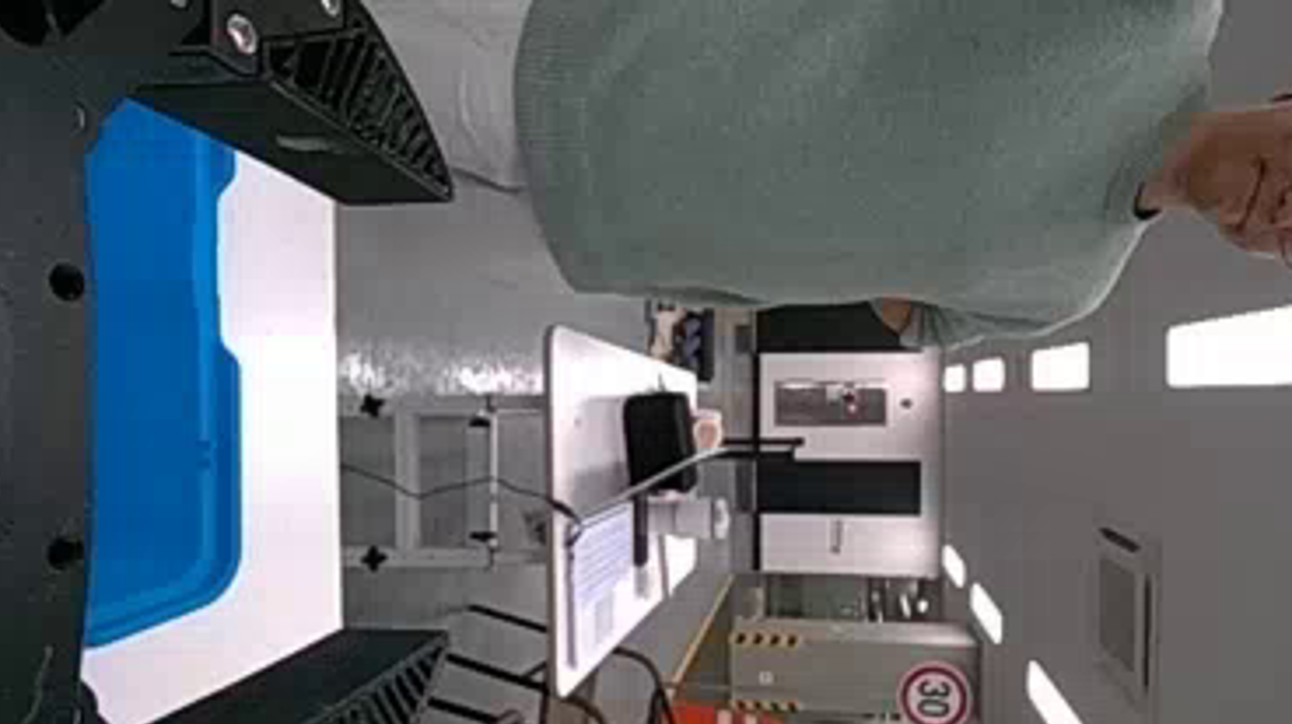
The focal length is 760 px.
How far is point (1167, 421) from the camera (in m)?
3.607
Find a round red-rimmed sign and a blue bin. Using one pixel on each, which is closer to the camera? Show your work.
Round red-rimmed sign: pixel (936, 687), depth ≈ 477.9 cm
Blue bin: pixel (162, 515), depth ≈ 35.4 cm
Compare the depths: 35.4 < 477.9
Closer: blue bin
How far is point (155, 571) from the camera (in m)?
0.346
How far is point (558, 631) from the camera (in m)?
1.190
